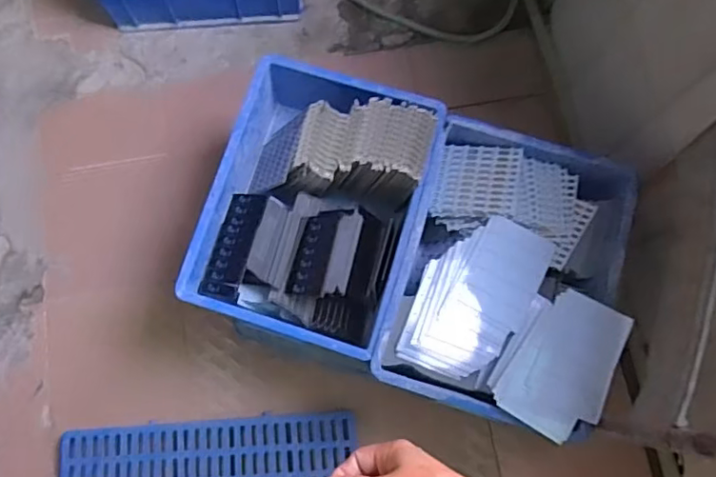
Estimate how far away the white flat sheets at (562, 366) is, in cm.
89.6
